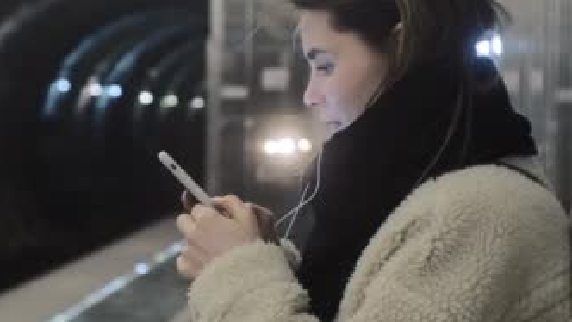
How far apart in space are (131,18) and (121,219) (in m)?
4.16

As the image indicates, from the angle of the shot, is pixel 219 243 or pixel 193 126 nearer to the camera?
pixel 219 243

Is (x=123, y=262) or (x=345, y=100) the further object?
(x=123, y=262)

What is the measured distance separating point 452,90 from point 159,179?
27830 millimetres

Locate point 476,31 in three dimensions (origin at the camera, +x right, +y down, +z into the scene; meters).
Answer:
(0.24, -0.16, 1.71)

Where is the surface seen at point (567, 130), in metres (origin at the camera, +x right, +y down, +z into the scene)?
(0.52, -0.06, 2.51)

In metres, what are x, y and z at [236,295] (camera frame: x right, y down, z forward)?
(-0.06, 0.16, 1.62)

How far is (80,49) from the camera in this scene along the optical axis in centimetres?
2237

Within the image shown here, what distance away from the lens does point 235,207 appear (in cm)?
181

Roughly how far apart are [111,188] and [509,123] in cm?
2598

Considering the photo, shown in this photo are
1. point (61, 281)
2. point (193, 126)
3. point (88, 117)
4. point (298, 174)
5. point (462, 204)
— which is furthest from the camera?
point (193, 126)

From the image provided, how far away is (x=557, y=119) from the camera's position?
265 centimetres

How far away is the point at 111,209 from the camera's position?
26.5 meters

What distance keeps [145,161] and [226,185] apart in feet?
47.0

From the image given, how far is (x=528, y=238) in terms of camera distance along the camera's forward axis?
1548 millimetres

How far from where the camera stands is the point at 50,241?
69.6 feet

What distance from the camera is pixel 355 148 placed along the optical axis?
168 cm

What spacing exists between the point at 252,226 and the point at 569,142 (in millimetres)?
986

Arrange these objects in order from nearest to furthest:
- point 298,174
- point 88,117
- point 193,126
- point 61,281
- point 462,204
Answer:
point 462,204, point 298,174, point 61,281, point 88,117, point 193,126

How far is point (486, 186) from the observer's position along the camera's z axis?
5.10ft

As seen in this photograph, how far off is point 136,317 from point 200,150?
23.3 metres

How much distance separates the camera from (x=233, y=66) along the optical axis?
49.6 ft

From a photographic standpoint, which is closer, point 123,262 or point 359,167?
point 359,167
